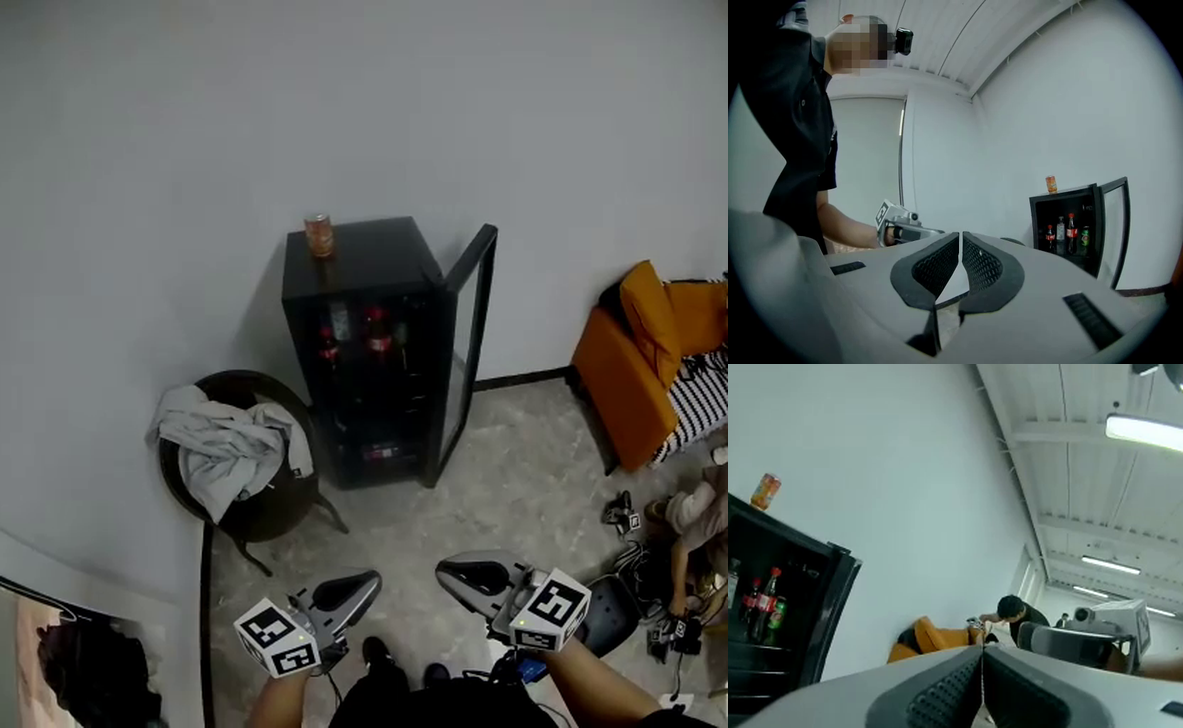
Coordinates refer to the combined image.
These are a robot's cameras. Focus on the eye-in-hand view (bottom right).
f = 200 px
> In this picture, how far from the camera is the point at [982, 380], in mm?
approximately 1533 mm
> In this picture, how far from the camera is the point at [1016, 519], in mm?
approximately 2968 mm
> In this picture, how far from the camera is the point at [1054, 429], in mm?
approximately 1618 mm
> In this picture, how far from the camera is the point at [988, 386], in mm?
approximately 1432 mm
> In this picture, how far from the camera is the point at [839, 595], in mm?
approximately 575 mm
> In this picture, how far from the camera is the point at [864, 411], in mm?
approximately 881 mm
